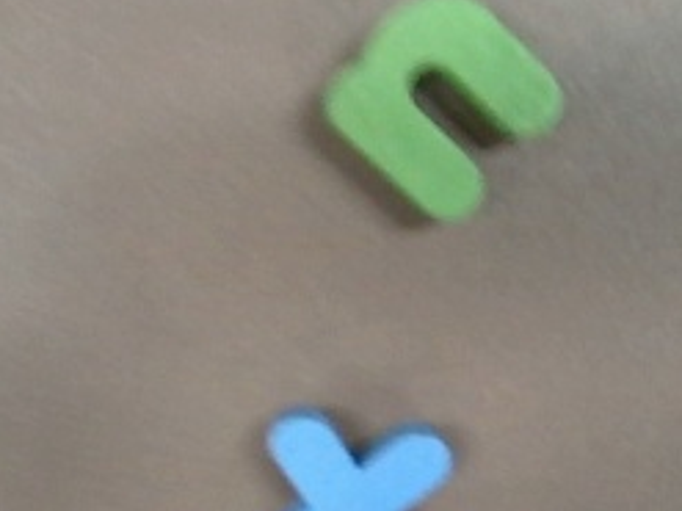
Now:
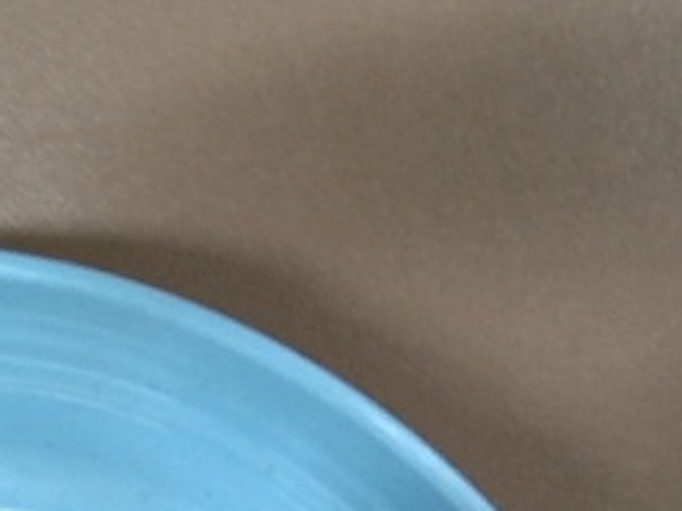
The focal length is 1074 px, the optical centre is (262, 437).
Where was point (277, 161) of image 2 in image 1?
out of view
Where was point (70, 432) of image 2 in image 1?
out of view
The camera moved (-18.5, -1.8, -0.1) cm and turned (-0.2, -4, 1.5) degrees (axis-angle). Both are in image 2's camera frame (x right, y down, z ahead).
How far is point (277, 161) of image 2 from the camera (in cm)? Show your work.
In image 1: out of view, so can't triangulate
Depth by eye ~ 14.9 cm
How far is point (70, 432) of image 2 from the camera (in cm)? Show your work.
In image 1: out of view, so can't triangulate
Depth by eye ~ 15.0 cm
